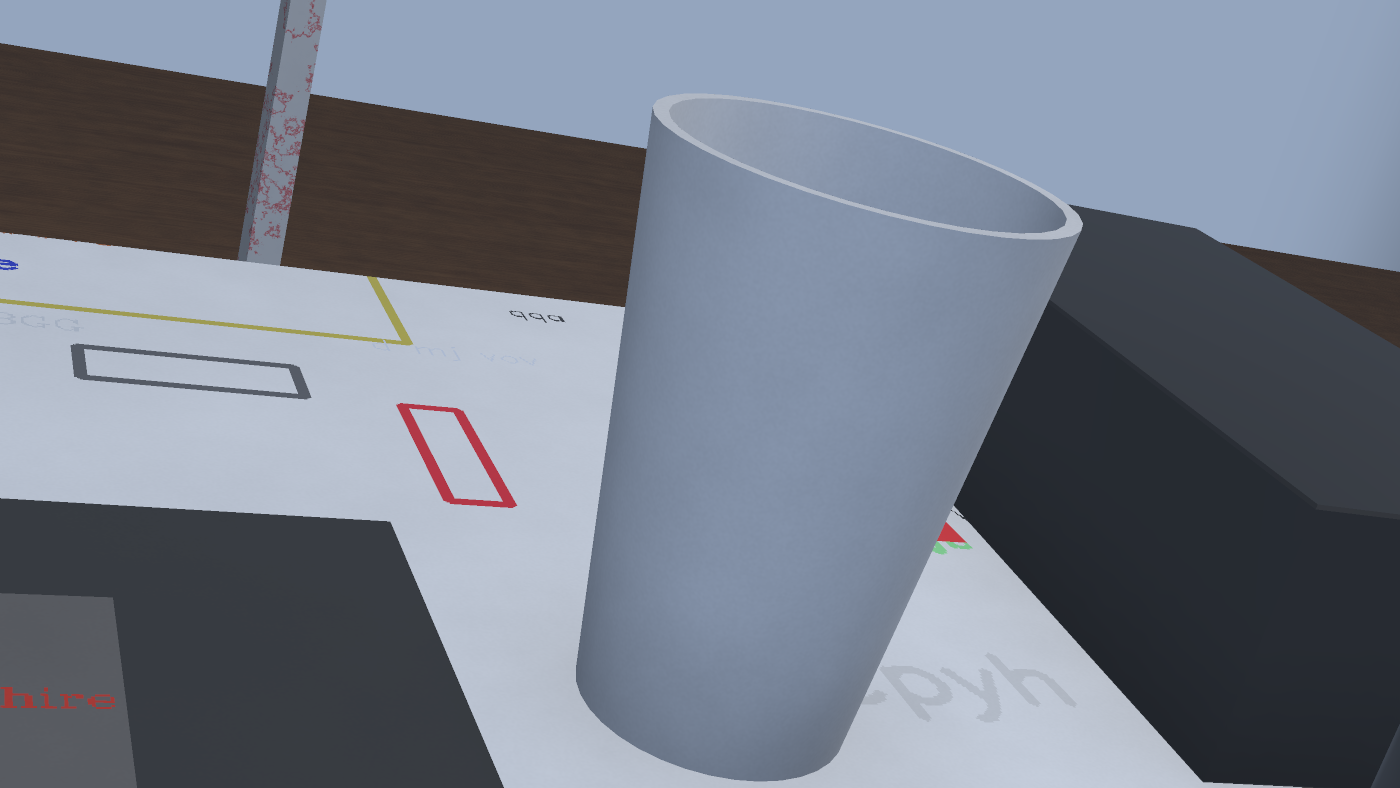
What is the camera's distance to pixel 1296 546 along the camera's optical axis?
35.0 centimetres

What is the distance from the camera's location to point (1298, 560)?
350 mm

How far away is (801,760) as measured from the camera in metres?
0.327

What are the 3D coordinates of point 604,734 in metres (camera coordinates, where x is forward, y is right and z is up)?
(0.327, -0.018, -0.065)

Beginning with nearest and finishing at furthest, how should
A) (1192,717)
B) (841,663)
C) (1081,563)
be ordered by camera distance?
(841,663), (1192,717), (1081,563)

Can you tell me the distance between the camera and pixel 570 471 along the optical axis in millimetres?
438

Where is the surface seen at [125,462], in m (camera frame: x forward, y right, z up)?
(0.381, -0.128, -0.015)

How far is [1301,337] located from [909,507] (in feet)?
0.738

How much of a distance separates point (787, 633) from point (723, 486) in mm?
31

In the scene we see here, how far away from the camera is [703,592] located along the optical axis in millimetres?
307

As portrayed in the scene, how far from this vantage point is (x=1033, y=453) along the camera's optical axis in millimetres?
446

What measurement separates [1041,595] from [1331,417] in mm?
83

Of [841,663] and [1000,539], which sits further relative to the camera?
[1000,539]

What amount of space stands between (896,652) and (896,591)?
0.252 feet

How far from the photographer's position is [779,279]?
0.922 feet

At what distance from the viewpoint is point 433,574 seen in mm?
369

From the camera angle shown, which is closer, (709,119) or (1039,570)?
(709,119)
